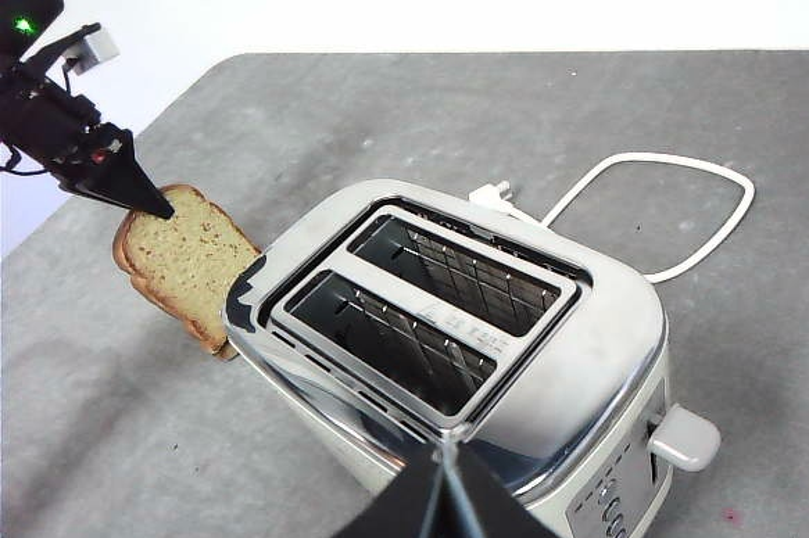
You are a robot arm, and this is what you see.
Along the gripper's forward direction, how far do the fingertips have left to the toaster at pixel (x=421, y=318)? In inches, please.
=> about 8 in
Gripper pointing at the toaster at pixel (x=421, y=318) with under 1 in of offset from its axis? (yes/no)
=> no
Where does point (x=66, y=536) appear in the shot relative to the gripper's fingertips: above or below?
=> below
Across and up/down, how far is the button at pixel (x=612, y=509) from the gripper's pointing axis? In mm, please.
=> right by 82 mm, down by 131 mm
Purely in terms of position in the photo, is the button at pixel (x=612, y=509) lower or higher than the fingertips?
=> lower
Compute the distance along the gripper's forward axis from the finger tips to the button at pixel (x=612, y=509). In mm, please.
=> about 152 mm
